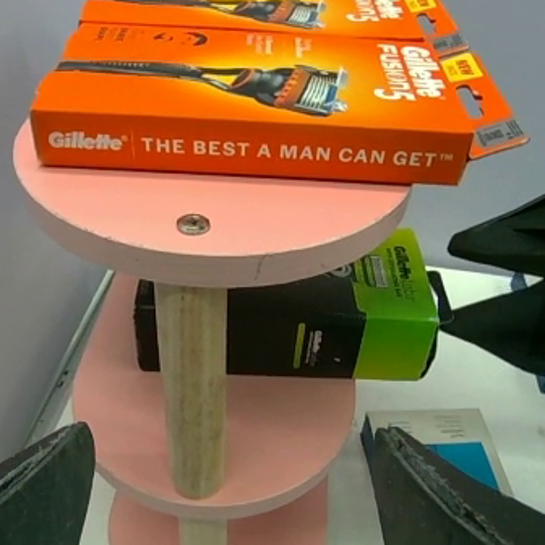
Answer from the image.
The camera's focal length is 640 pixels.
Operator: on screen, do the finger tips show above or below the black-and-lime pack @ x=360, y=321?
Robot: below
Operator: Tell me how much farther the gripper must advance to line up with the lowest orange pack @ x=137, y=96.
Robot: 16.1 cm
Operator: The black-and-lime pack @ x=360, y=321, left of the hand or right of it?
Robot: right
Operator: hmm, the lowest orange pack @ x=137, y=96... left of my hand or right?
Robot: left
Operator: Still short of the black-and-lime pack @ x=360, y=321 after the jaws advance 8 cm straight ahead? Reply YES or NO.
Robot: YES
